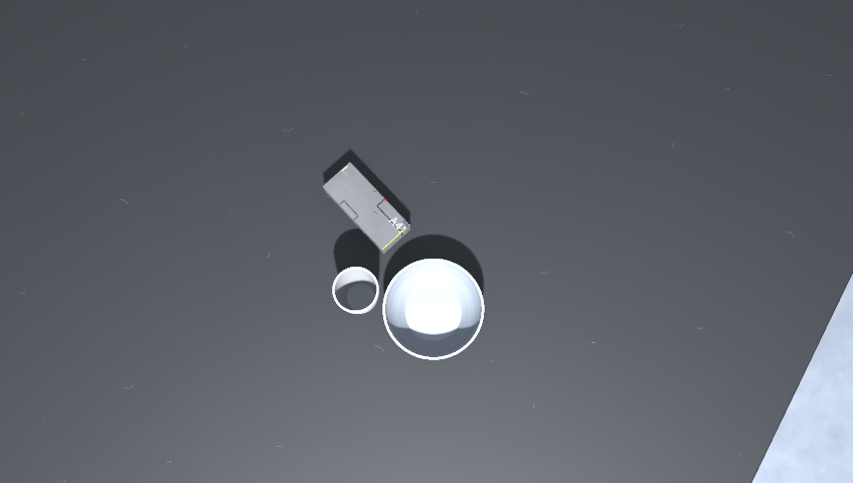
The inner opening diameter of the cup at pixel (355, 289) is 5 cm.
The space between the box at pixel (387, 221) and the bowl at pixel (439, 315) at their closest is 4 cm.
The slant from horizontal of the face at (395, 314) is 59 degrees.
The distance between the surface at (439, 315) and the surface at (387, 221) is 12 cm.
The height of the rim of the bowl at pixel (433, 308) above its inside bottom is 4 cm.
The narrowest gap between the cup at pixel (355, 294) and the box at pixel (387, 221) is 4 cm.
